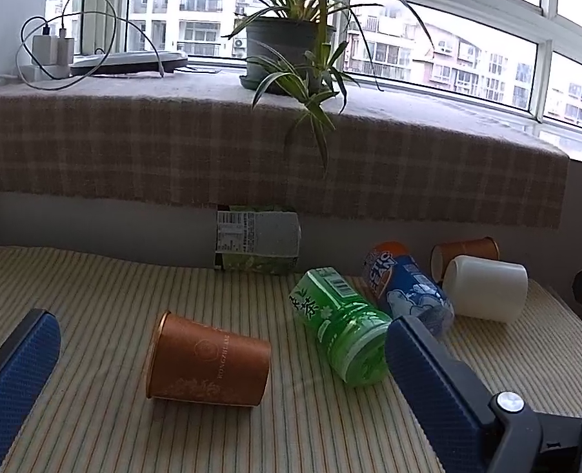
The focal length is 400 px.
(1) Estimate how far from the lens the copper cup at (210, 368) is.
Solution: 10 in
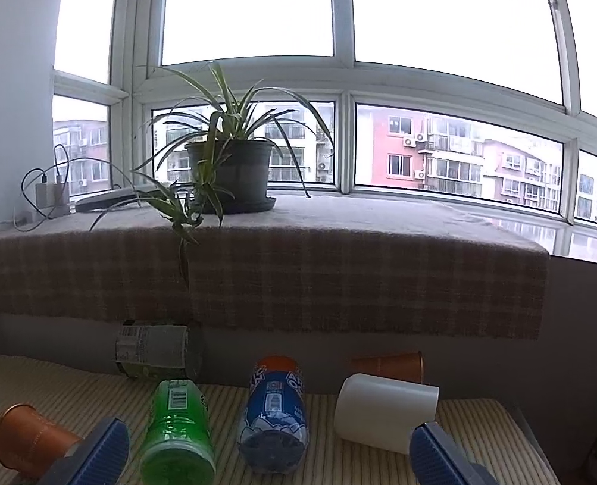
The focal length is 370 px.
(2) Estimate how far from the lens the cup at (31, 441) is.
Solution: 9 in
